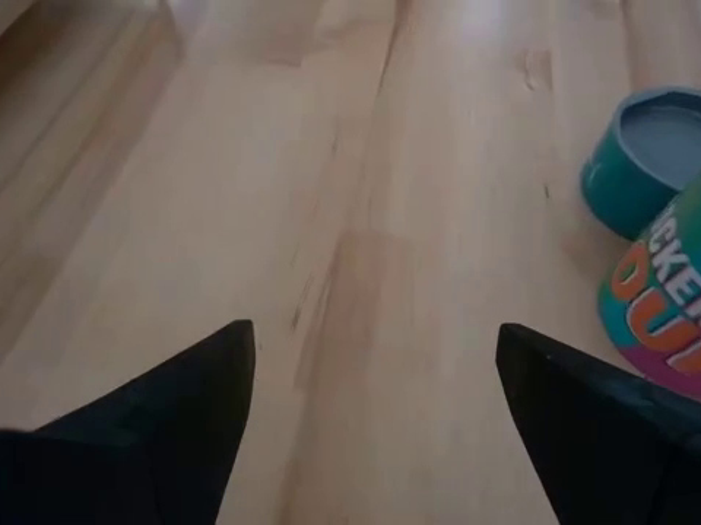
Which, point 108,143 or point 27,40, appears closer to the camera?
point 108,143

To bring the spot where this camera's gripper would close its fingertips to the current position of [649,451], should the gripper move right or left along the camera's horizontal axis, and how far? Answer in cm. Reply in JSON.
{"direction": "right", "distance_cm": 3.2}

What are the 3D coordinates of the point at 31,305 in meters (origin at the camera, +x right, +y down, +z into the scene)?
(-0.128, 0.017, 0.187)

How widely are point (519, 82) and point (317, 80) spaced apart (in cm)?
11.2

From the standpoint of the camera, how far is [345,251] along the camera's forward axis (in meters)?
0.20

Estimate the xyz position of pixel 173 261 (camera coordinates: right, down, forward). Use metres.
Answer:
(-0.075, 0.000, 0.199)

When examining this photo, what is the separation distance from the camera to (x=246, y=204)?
21.5 cm

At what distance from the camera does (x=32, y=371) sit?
6.79 inches

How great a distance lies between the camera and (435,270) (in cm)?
19.9

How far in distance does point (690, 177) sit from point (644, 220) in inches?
0.91

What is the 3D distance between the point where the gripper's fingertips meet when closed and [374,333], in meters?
0.07

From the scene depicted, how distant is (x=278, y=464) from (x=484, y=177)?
15.6 centimetres

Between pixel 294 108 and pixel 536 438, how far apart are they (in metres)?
0.21

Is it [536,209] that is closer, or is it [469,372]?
[469,372]

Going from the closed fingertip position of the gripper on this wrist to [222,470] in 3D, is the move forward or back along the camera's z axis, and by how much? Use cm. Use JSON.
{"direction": "back", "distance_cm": 2.5}

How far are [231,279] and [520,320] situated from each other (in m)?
0.12

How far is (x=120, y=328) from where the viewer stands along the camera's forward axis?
182 millimetres

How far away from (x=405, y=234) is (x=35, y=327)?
0.15 metres

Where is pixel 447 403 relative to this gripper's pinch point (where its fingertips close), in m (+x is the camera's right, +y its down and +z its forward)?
(0.026, 0.030, 0.060)

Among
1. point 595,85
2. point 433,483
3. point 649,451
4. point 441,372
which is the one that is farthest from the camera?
point 595,85

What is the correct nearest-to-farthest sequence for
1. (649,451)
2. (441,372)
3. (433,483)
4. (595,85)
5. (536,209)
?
(649,451) → (433,483) → (441,372) → (536,209) → (595,85)

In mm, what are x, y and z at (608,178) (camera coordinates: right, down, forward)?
(109, -36, 201)

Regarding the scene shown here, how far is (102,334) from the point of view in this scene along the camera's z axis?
180mm

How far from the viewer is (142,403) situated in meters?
0.07

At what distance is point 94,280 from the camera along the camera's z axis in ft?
0.63

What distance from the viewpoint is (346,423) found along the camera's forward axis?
165 millimetres

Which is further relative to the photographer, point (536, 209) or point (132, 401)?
point (536, 209)
